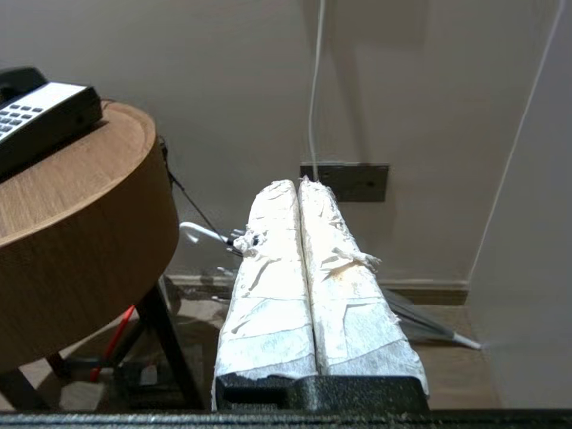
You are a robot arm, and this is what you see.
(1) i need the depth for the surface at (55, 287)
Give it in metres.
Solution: 0.375 m.
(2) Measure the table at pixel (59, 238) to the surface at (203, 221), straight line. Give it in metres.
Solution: 0.526 m.
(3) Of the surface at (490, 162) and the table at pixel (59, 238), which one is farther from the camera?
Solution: The surface at (490, 162).
